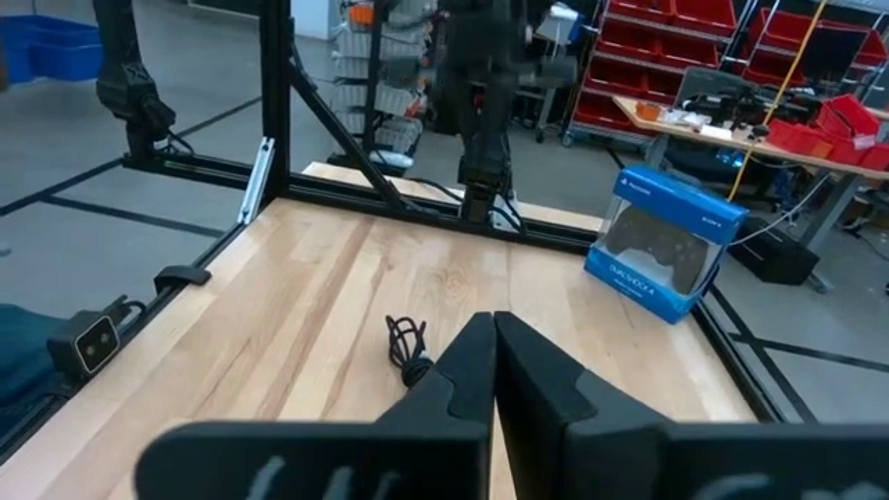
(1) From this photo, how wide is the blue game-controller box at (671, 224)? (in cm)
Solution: It measures about 17.3 cm.
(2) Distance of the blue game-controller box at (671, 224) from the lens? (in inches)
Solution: Approximately 25.2 in.
